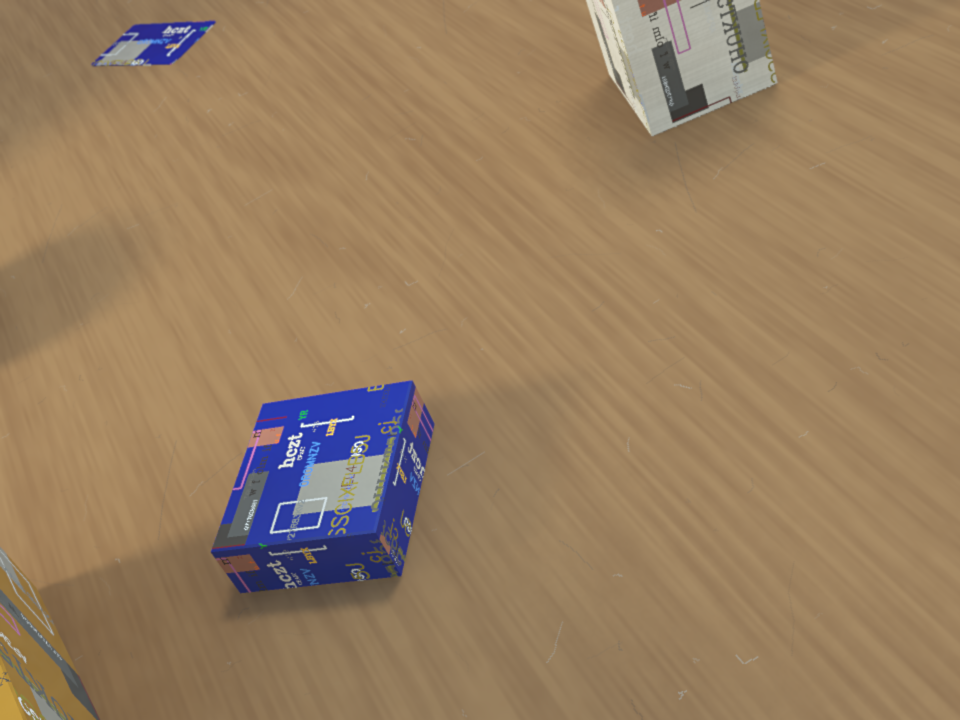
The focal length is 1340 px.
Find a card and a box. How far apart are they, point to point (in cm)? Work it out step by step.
Card: pixel (153, 44), depth: about 96.0 cm
Box: pixel (327, 489), depth: about 51.1 cm
Offset across the image: about 32.7 cm
Depth offset = 96.0 - 51.1 = 44.9 cm
Distance = sqrt(offset across the image^2 + depth offset^2) = sqrt(32.7^2 + 44.9^2) = 55.5 cm
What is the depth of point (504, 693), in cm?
45.0
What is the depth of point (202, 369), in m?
0.65
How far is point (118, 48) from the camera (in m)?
0.98
